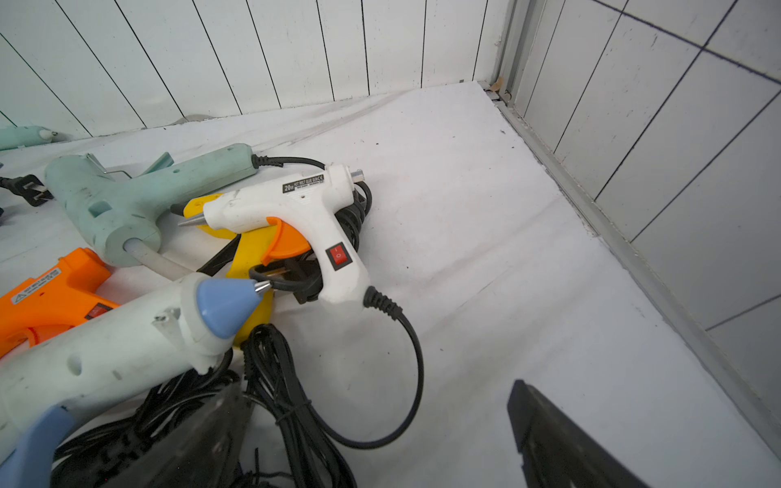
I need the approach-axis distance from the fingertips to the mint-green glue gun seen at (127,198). roughly 14.8 cm
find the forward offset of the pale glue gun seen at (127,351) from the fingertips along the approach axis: roughly 2.7 cm
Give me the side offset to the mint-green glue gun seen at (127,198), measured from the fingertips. 20.8 cm to the left
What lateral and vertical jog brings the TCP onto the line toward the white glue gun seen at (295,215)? 5.7 cm to the left; 2.5 cm up
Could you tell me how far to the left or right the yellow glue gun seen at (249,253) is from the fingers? 9.3 cm to the left
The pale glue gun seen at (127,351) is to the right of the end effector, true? no
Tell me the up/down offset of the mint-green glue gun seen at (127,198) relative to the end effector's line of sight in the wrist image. 2.0 cm up
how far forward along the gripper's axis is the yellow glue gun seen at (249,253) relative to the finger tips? roughly 10.3 cm
